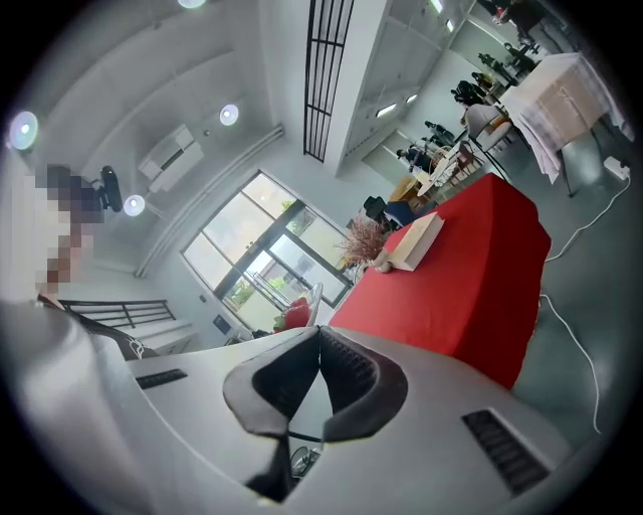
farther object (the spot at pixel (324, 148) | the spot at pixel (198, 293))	spot at pixel (324, 148)
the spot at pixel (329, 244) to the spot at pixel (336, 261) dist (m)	0.48
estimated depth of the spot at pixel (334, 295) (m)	3.87
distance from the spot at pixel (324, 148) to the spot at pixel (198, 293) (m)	5.20
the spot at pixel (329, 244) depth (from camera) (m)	4.09
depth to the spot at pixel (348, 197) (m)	4.17
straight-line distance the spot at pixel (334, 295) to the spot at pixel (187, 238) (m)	4.39
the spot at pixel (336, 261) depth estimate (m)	4.04
